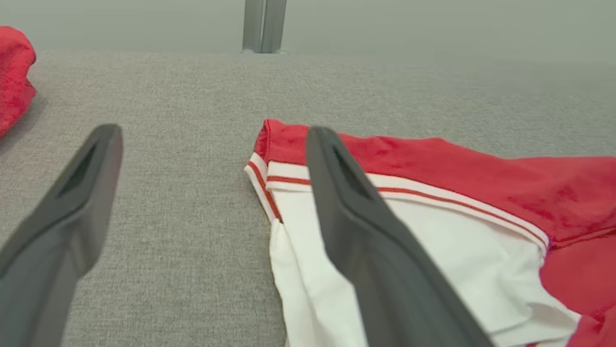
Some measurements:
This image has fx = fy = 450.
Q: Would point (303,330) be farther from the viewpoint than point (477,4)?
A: no
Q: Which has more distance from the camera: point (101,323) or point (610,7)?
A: point (610,7)
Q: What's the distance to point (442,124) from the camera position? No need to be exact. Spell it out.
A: four hundred eight millimetres
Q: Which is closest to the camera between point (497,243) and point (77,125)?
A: point (497,243)
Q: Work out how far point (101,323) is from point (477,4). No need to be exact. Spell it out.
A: eight hundred sixty-six millimetres
